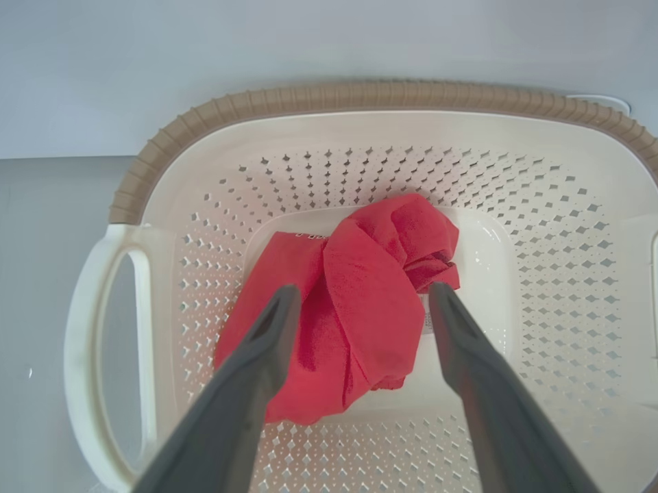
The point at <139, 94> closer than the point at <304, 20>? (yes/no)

no

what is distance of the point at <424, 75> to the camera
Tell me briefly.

Roughly 14.2 cm.

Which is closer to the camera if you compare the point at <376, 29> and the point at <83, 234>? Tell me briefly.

Should be the point at <376, 29>.

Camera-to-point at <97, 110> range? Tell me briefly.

17.3 cm from the camera.

